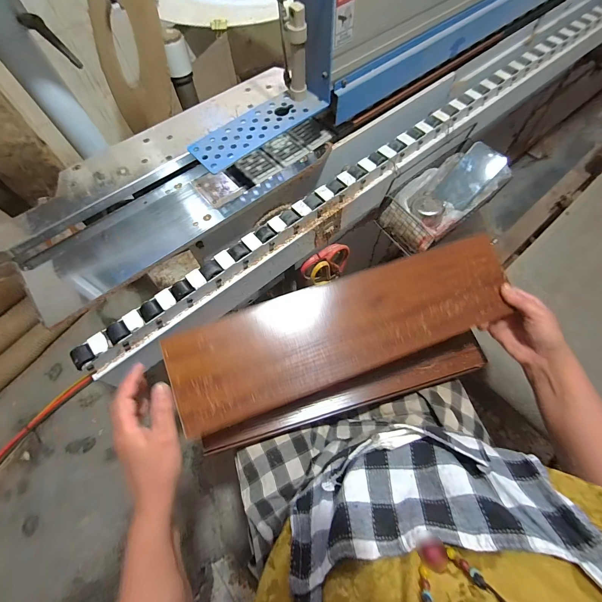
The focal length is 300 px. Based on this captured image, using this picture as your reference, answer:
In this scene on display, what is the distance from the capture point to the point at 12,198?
5.863 ft

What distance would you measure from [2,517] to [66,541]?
9.60 inches

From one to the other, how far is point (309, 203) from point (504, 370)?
19.58 inches

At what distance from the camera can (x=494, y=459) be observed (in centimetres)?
28.2

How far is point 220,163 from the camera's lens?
0.454 m

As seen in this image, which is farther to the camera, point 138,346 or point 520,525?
point 138,346

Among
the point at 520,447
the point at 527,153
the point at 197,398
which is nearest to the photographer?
the point at 197,398

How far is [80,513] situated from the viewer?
1123mm

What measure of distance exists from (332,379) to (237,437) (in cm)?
18.9

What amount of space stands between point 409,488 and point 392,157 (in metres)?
0.510

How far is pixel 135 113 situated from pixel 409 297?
1.156m

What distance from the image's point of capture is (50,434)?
1196 millimetres

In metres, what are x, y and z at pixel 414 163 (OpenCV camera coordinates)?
(0.221, -0.267, 0.588)

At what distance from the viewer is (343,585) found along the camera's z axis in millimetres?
218

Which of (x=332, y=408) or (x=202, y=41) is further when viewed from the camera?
(x=202, y=41)

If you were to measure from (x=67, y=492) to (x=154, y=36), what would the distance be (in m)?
1.530

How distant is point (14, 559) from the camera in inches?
40.14

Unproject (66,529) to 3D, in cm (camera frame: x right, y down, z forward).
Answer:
(-84.6, 82.4, 109.1)

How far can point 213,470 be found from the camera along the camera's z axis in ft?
3.773

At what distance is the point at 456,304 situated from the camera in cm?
41.1

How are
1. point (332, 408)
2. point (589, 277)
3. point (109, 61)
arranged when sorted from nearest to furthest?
point (332, 408) < point (589, 277) < point (109, 61)

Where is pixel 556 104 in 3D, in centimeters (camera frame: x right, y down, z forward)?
(130.4, -100.3, 154.2)
